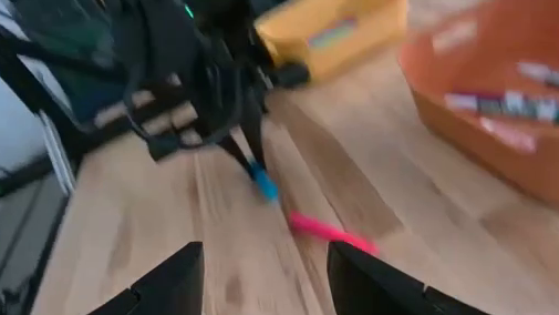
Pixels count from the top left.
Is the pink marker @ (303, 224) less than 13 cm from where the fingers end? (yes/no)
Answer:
No
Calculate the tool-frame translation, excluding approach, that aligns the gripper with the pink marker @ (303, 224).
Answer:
Right: 5.1 cm / down: 8.7 cm
